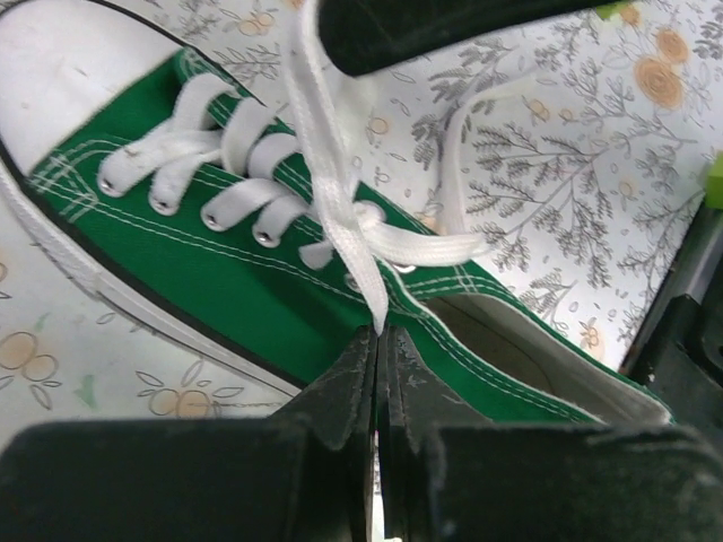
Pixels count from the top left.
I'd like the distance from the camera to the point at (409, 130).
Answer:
~24.3 cm
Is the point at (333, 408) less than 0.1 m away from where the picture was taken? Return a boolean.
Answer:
true
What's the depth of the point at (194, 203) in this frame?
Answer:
~15.6 cm
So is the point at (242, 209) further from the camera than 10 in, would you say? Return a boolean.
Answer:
false
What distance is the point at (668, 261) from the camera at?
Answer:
~26.3 cm
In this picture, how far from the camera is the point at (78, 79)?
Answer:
~16.2 cm
